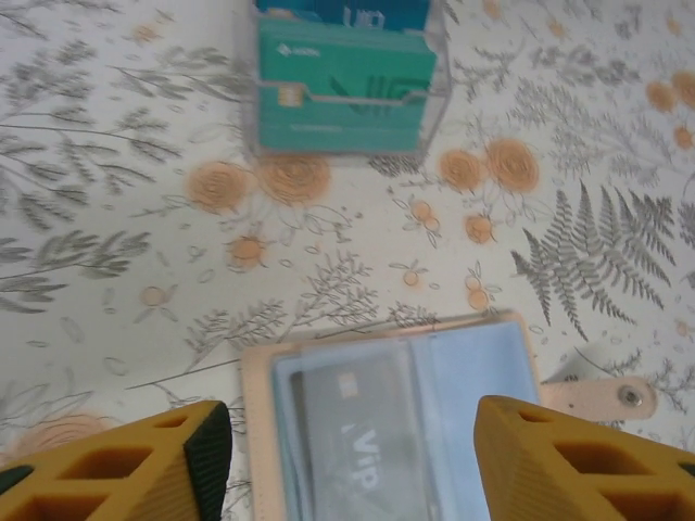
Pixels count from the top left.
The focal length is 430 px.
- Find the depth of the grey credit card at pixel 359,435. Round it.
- Maybe 8 in.
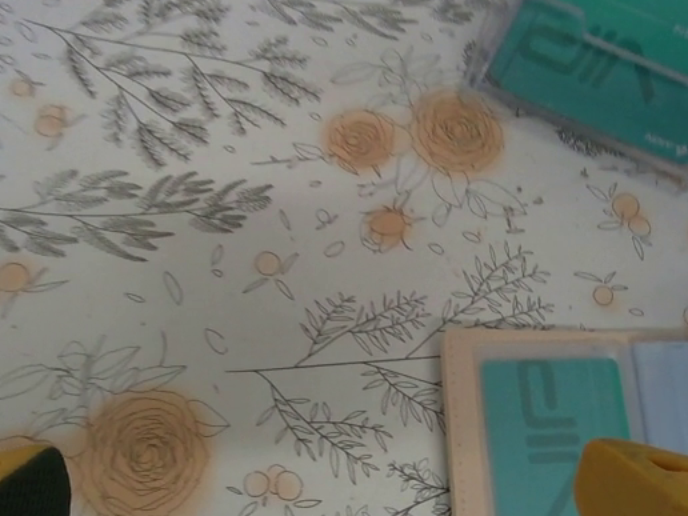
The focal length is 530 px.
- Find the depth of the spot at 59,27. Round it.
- Maybe 8 in.
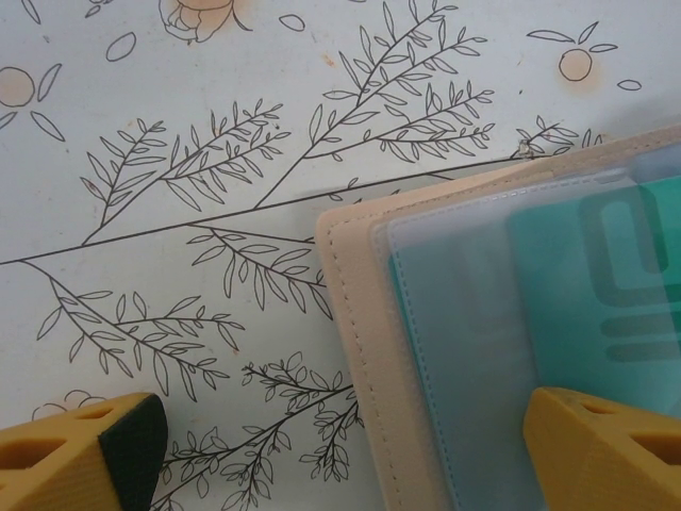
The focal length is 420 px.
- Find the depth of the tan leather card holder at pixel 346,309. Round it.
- Maybe 4 in.
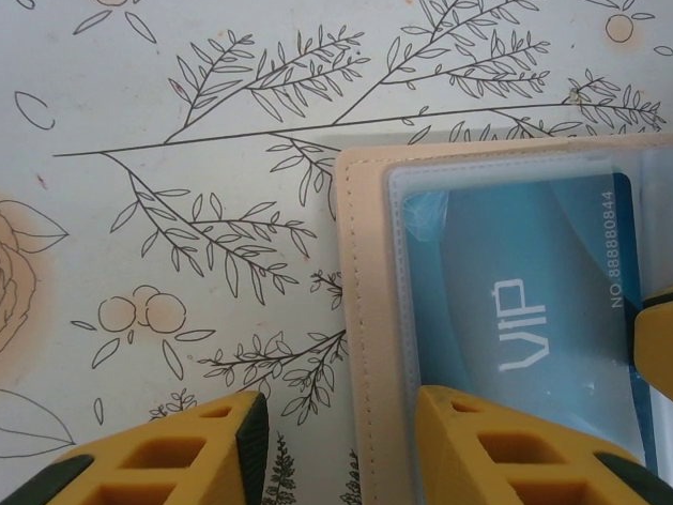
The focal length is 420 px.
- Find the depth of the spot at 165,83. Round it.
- Maybe 4 in.
